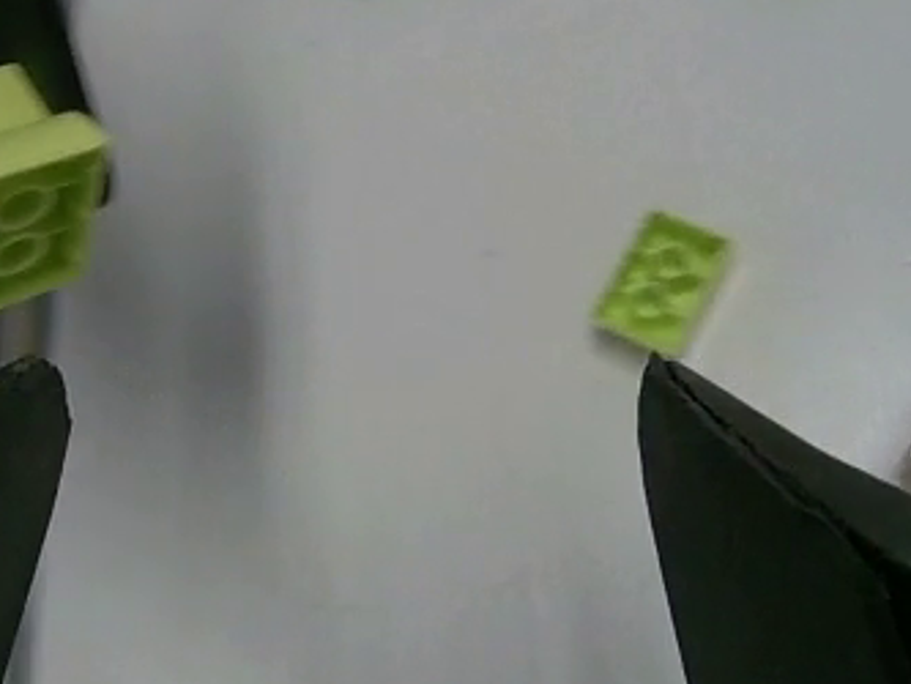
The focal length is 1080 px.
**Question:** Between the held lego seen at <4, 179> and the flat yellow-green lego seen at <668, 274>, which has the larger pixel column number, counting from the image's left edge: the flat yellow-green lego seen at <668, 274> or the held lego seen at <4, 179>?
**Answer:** the flat yellow-green lego

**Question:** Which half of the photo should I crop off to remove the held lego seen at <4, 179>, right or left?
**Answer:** left

